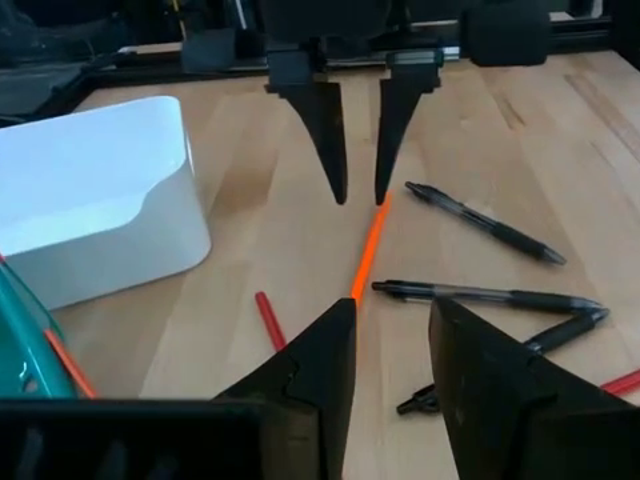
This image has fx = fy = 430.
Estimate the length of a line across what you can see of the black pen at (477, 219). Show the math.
Real size ≈ 14.1 cm
Edge pixels: (406, 182), (563, 264)
Size in the image = √((563 − 406)² + (264 − 182)²) = 177 px
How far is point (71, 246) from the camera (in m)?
0.273
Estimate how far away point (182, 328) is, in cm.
28.0
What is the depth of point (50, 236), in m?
0.360
